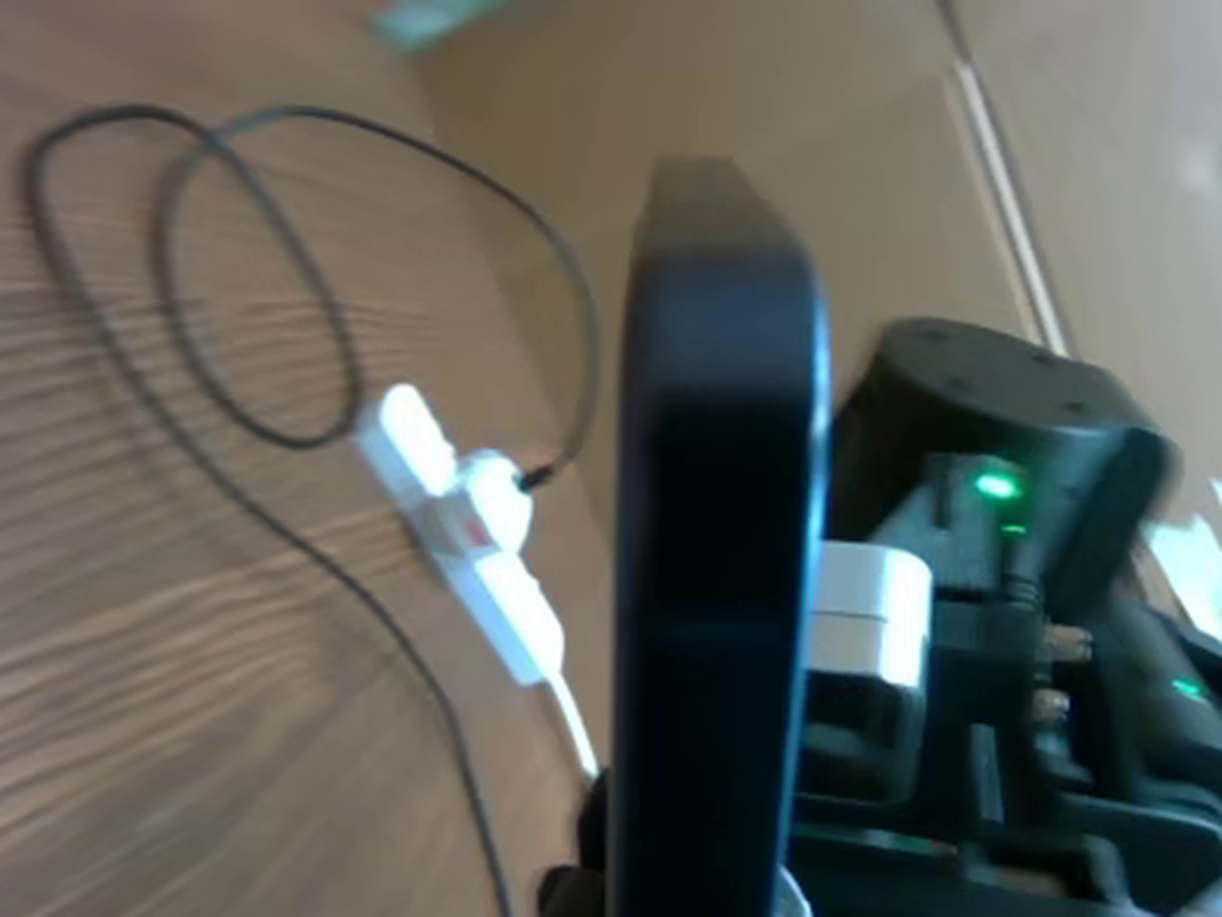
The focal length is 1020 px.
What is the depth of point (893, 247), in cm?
90.4
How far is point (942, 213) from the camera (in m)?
0.888
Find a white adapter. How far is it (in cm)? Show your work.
Pixel: (462, 500)
Edge pixels: (435, 558), (529, 496)
Size in pixels = sqrt((529 - 435)^2 + (558 - 496)^2) = 113 px
Actual size ≈ 6.7 cm
Distance = focal length * actual size / size in pixels = 1020 * 6.7 / 113 = 60.5 cm
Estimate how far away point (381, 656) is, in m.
0.520
